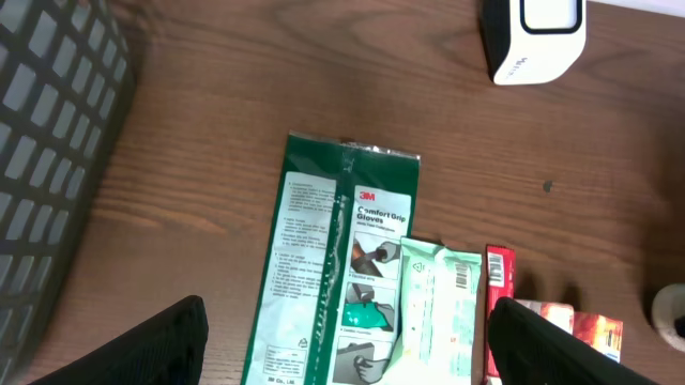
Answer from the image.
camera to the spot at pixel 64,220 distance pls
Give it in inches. roughly 10.7 in
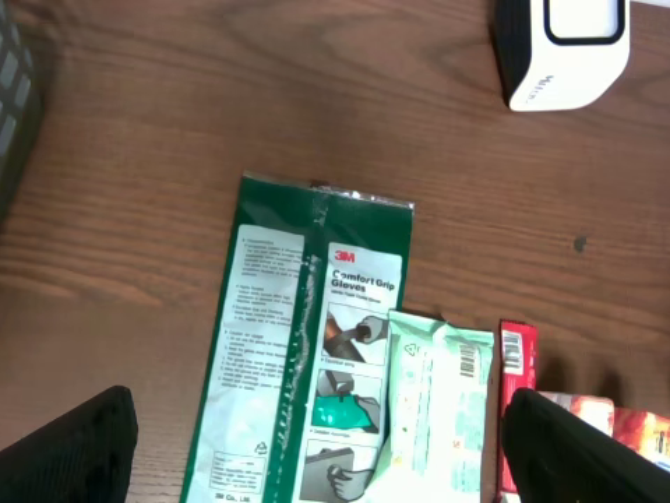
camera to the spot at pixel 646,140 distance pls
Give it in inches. roughly 17.1 in
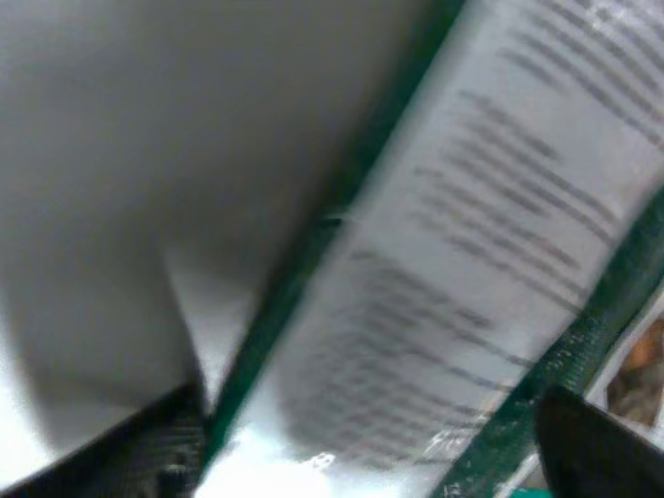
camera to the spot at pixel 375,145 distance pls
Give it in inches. roughly 3.1 in
